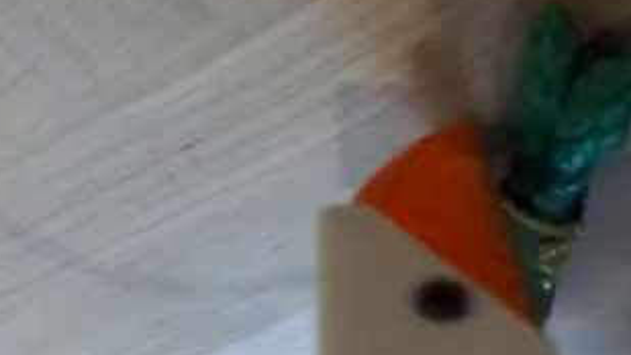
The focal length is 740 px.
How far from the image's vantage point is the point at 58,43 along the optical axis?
0.195 m

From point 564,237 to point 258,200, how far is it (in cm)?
8.5

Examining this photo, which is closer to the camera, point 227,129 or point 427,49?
point 427,49

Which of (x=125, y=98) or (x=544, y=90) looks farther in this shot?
(x=125, y=98)

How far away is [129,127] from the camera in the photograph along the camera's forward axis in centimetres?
20.7

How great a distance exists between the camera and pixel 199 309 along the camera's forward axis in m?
0.243

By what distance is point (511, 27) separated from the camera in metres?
0.174

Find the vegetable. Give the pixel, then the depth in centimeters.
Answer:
(574,121), 16.0 centimeters

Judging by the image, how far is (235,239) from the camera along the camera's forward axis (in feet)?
0.738

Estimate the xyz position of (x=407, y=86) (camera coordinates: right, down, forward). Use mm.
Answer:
(24, -23, 188)

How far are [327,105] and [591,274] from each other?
95 mm

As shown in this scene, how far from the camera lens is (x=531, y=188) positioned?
0.589 feet

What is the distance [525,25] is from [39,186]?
14.1 cm

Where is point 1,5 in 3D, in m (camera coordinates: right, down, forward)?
(-0.075, -0.042, 0.192)

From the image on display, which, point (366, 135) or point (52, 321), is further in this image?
point (52, 321)

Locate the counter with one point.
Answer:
[54, 49]

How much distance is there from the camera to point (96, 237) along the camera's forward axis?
231 millimetres

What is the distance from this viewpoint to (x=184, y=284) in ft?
0.781
